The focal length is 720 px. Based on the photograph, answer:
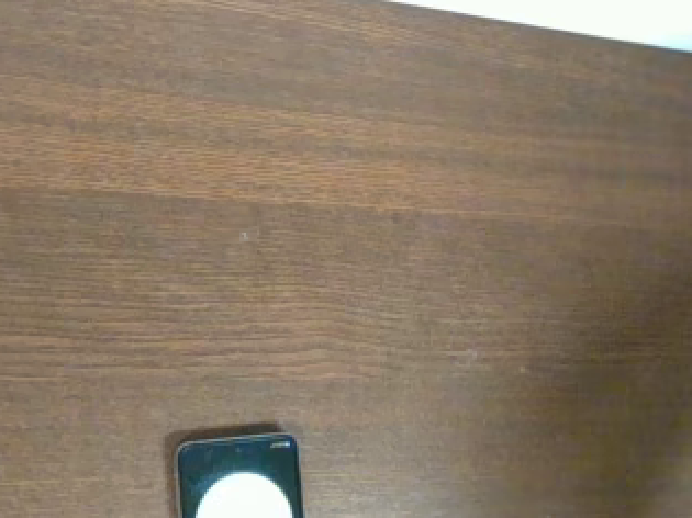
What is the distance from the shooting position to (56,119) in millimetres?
382

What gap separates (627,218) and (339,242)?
0.778 feet

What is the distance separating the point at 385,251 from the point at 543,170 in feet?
0.478

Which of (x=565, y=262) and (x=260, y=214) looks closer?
(x=260, y=214)

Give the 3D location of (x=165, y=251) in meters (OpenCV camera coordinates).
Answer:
(-0.103, -0.005, 0.397)

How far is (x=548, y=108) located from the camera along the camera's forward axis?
55.4 cm

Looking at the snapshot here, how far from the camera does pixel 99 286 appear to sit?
14.74 inches

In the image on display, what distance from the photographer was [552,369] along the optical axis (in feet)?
1.664

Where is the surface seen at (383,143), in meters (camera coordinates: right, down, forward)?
(0.021, -0.074, 0.481)

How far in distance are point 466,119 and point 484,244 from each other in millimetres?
87

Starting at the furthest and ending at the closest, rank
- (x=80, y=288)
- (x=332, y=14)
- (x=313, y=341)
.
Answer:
(x=332, y=14) → (x=313, y=341) → (x=80, y=288)

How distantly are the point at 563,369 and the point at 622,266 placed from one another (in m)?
0.096

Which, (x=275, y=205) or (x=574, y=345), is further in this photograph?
(x=574, y=345)

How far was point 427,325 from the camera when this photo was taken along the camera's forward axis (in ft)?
1.536

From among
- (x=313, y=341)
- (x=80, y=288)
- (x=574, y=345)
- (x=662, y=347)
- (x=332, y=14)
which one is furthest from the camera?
(x=662, y=347)

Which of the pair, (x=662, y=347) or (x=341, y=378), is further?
(x=662, y=347)

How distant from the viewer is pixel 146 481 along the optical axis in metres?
0.364

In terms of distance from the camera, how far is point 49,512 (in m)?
0.337

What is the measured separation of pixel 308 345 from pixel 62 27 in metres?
0.234

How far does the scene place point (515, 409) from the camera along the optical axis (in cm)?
48.6

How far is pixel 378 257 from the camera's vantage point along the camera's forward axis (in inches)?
18.18

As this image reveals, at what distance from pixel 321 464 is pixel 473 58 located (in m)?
0.301

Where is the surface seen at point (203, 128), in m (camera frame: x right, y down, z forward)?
(-0.086, -0.078, 0.423)
